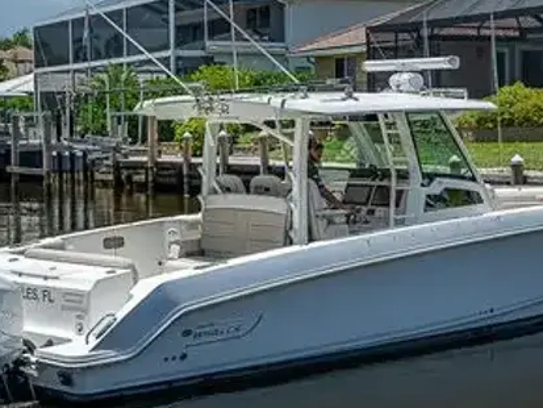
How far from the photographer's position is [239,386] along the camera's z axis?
12169 millimetres

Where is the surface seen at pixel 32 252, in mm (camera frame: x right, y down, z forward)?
(-2173, 436, 13076)

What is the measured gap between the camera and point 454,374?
42.6 feet

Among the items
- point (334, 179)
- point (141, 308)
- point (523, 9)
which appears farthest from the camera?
point (523, 9)

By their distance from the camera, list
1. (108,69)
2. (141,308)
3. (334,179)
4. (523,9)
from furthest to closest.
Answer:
(108,69) > (523,9) > (334,179) > (141,308)

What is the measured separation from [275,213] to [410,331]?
64.3 inches

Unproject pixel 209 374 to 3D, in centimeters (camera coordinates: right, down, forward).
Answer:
(-51, 140, 1192)

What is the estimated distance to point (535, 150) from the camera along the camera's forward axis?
107 ft

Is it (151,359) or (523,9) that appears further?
(523,9)

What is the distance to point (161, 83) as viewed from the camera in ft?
151

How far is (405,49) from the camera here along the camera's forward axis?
1766 inches

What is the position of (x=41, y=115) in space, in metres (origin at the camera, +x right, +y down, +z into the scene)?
(-7.19, -2.78, 45.04)

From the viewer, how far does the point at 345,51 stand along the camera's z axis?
170 ft

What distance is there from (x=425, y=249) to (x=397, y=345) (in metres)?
0.93

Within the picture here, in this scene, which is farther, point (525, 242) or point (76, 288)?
point (525, 242)

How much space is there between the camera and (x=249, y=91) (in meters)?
13.8

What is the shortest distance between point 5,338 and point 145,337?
1.09 meters

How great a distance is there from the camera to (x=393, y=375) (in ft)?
42.2

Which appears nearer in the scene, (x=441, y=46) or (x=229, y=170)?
(x=229, y=170)

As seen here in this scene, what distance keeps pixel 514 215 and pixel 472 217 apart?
1.70ft

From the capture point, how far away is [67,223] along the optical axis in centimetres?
3200

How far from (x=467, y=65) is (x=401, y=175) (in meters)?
32.8

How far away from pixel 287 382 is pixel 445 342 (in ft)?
6.22
